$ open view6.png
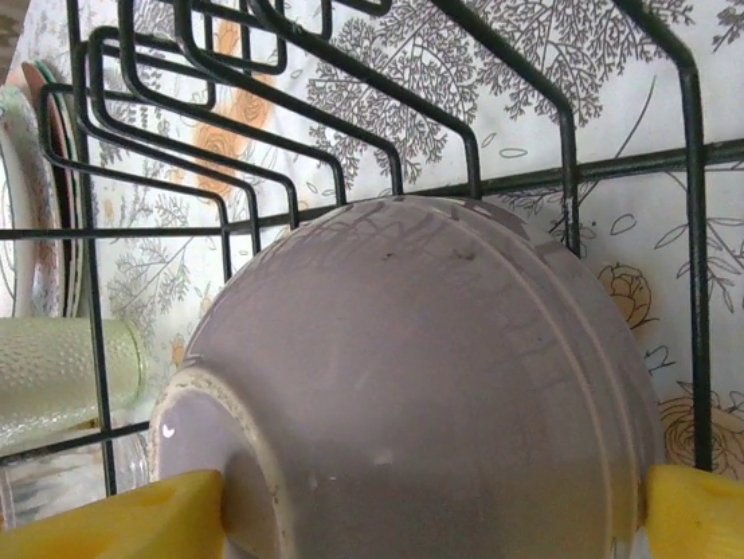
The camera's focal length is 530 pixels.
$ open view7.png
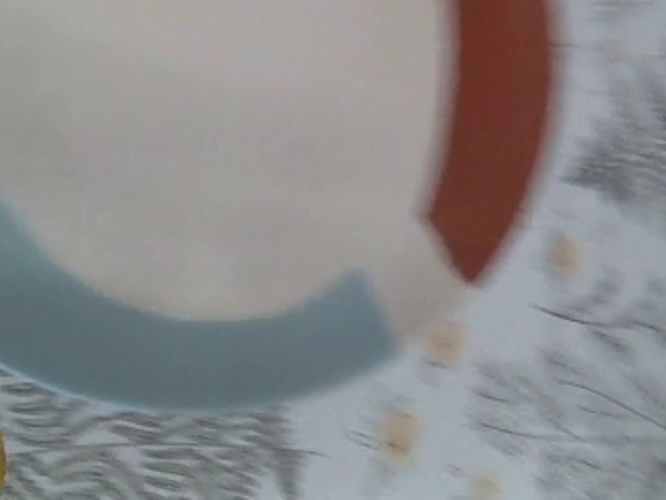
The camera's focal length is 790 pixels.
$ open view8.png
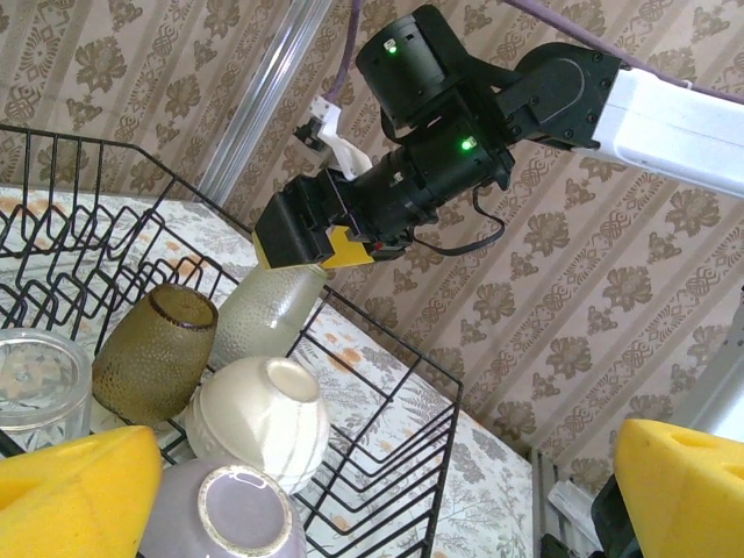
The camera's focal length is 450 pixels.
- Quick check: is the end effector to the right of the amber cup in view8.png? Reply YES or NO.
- YES
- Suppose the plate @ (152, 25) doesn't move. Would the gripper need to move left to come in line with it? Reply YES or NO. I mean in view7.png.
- YES
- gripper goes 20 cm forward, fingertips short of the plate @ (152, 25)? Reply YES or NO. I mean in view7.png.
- NO
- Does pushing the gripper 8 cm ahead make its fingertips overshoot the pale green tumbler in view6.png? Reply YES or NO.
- NO
